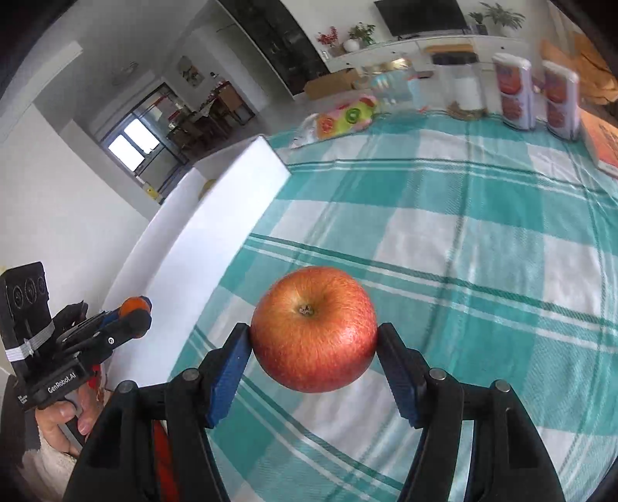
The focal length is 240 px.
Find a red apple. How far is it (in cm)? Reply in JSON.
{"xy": [314, 328], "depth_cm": 9.5}
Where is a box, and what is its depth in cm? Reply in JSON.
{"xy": [340, 80], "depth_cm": 202.6}
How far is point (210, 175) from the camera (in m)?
0.544
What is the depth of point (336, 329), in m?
0.094
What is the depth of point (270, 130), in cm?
254.1
